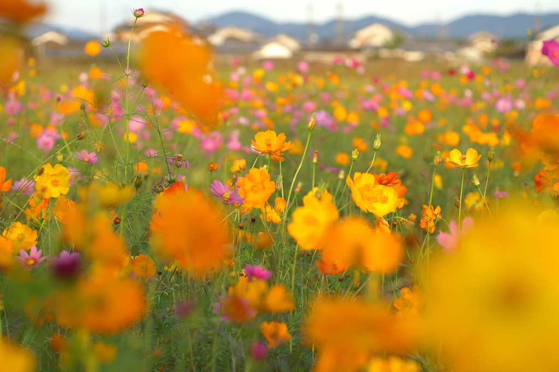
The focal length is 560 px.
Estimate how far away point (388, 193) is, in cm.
49.4
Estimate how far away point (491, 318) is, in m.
0.28
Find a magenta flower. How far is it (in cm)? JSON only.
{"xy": [454, 235], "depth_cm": 49.7}
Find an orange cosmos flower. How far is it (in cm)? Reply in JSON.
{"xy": [182, 70], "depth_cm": 32.8}
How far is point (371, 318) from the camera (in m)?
0.32
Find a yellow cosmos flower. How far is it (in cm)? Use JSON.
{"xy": [313, 221], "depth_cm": 44.1}
